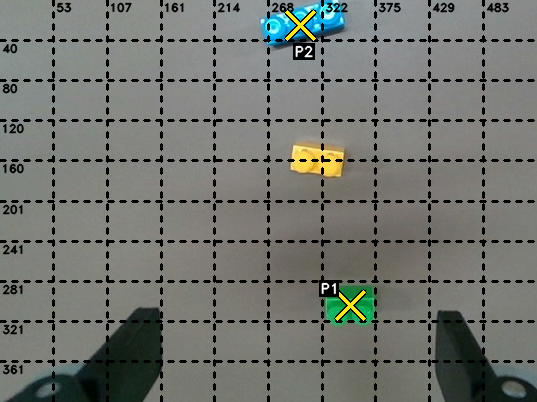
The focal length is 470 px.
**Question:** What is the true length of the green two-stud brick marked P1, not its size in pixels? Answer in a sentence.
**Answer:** The physical length of the green two-stud brick marked P1 comes to roughly 6.5 cm.

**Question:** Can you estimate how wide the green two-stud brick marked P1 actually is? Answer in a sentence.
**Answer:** A grasp on the green two-stud brick marked P1 requires a jaw opening of about 4.4 cm.

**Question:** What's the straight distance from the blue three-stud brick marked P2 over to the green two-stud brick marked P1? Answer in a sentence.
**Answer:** Between the blue three-stud brick marked P2 and the green two-stud brick marked P1, the distance is 35.3 cm.

